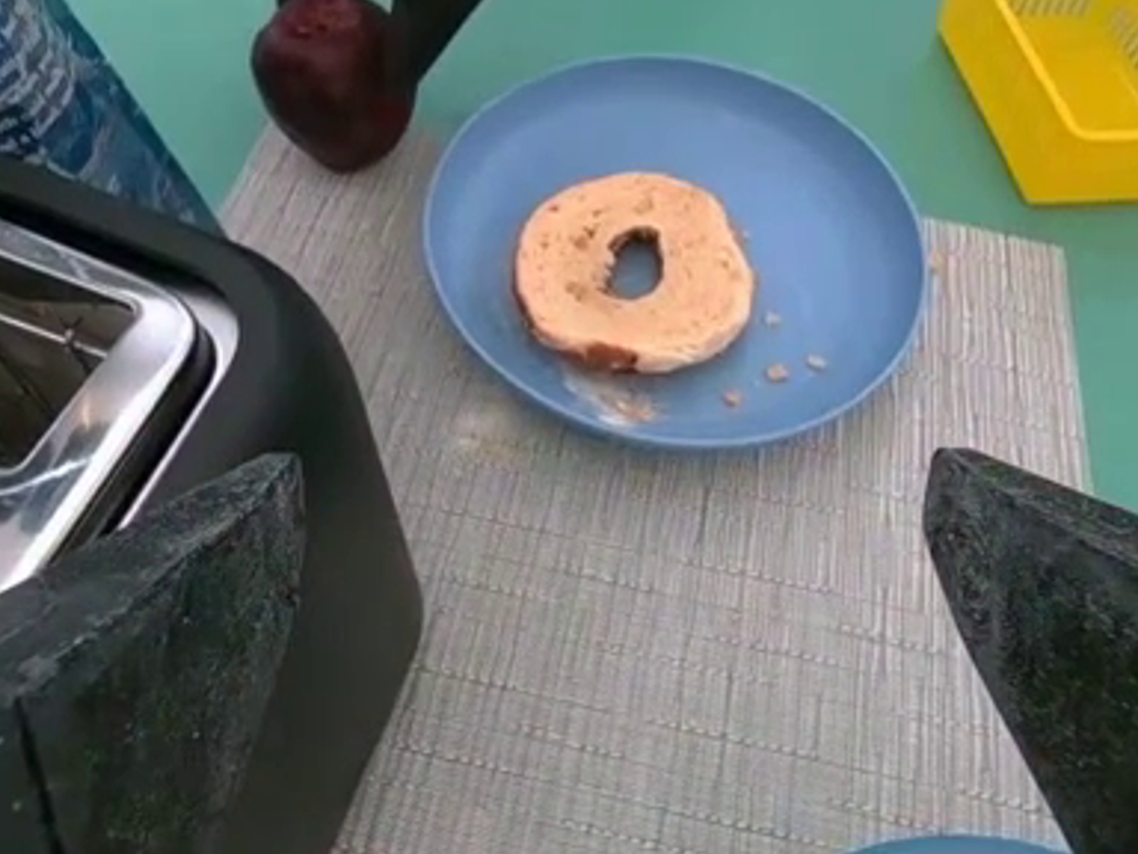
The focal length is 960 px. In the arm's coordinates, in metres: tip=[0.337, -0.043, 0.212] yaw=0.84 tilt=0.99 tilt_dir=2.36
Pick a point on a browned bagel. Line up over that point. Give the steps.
Browned bagel: pixel (629, 268)
Where the gripper would land: (522, 841)
Offset right in the picture: about 0.039 m
Offset up in the picture: about 0.202 m
Picture right, in the arm's axes = (cos(yaw), sin(yaw)) = (cos(0.84), sin(0.84)) = (0.667, 0.745)
Picture up, in the arm's axes = (-sin(yaw), cos(yaw)) = (-0.745, 0.667)
Move = offset right * picture right + offset up * picture up = 0.039 * (0.667, 0.745) + 0.202 * (-0.745, 0.667) = (-0.124, 0.164) m
New position = tip + move = (0.337, -0.043) + (-0.124, 0.164) = (0.213, 0.121) m
Length of the move = sqrt((-0.124)^2 + 0.164^2) = 0.206 m
Already lined up (within 0.02 m)? 0.206 >= 0.02, so no
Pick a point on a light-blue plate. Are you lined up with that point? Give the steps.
Light-blue plate: pixel (846, 182)
Where the gripper would land: (522, 841)
Offset right in the picture: about 0.133 m
Offset up in the picture: about 0.247 m
Picture right, in the arm's axes = (cos(yaw), sin(yaw)) = (cos(0.84), sin(0.84)) = (0.667, 0.745)
Picture up, in the arm's axes = (-sin(yaw), cos(yaw)) = (-0.745, 0.667)
Move = offset right * picture right + offset up * picture up = 0.133 * (0.667, 0.745) + 0.247 * (-0.745, 0.667) = (-0.095, 0.264) m
New position = tip + move = (0.337, -0.043) + (-0.095, 0.264) = (0.242, 0.221) m
Length of the move = sqrt((-0.095)^2 + 0.264^2) = 0.281 m
Lined up (within 0.02 m)? 0.281 >= 0.02, so no
